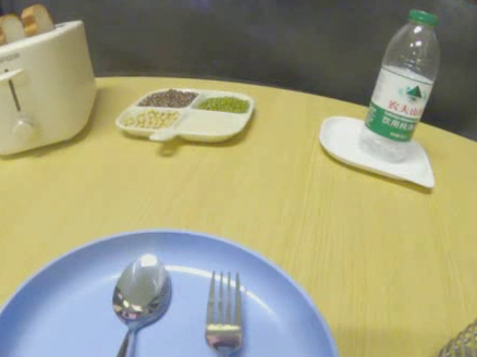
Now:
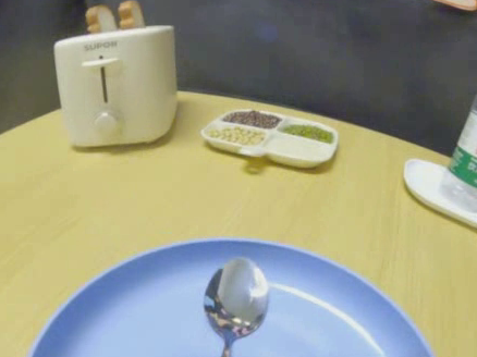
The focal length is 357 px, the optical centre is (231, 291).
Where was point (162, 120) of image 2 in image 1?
[78, 116]
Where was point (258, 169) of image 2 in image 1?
[172, 150]
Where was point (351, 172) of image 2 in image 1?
[265, 139]
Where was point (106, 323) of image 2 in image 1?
[40, 323]
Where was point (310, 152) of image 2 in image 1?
[223, 126]
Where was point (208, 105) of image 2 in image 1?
[127, 88]
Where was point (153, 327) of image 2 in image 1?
[78, 320]
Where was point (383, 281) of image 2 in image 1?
[290, 248]
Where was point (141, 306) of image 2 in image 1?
[66, 303]
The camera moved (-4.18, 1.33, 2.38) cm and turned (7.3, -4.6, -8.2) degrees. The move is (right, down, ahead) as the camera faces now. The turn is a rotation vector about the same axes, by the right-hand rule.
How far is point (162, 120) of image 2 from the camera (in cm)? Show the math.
Match in image 1: (78, 116)
Lens distortion: too large to triangulate
Depth by eye ~ 37.3 cm
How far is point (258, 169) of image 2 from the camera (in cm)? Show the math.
Match in image 1: (172, 150)
Lens distortion: too large to triangulate
Depth by eye ~ 35.4 cm
